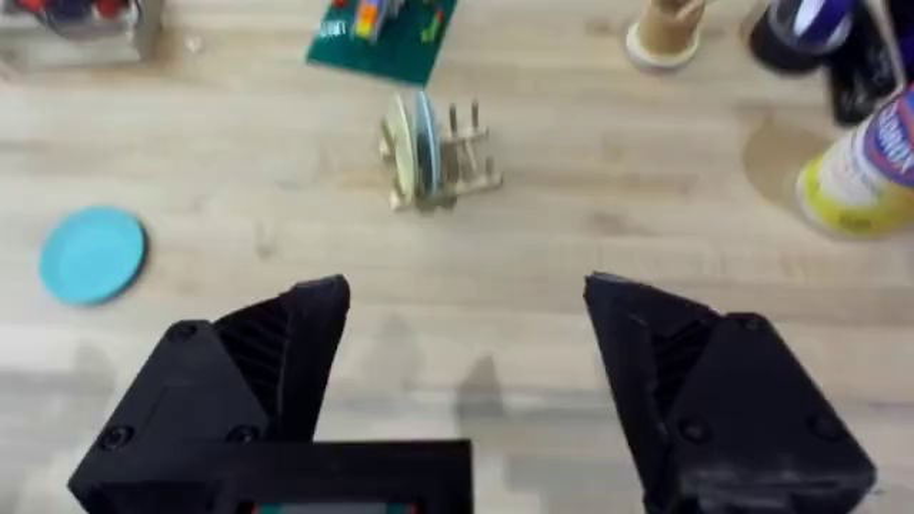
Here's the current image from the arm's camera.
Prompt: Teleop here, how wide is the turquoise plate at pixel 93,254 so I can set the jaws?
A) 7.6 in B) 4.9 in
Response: B

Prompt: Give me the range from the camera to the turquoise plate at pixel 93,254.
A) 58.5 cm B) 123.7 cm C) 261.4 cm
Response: A

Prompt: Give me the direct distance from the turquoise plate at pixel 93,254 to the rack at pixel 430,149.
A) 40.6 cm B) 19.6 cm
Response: A

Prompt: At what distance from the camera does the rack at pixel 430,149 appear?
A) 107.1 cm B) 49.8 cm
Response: B

